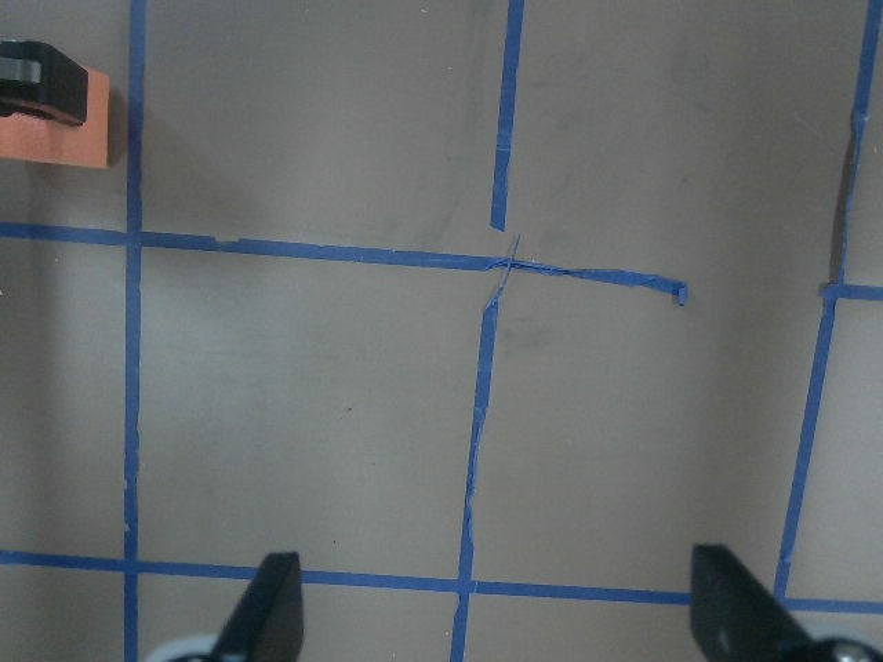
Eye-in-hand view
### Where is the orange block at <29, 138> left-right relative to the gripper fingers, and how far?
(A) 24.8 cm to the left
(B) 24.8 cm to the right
A

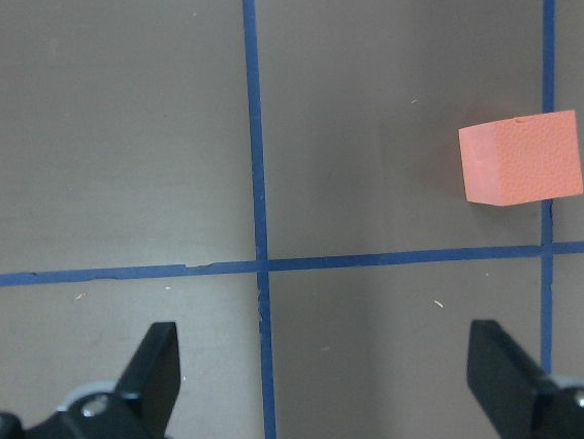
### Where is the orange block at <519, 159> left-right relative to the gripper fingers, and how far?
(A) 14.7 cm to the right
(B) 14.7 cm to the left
A

